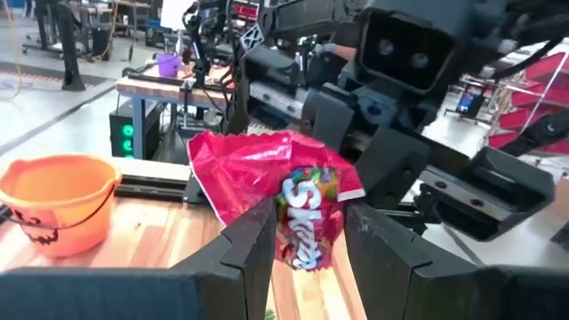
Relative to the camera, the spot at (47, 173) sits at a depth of 0.512 meters.
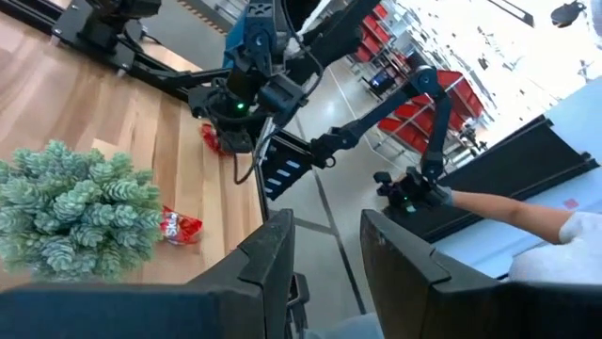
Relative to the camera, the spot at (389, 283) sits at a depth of 0.079 meters.
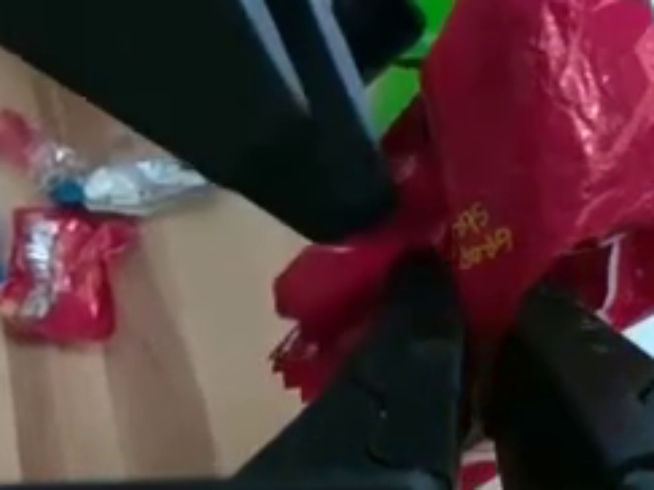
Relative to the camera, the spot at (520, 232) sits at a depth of 0.092 meters.
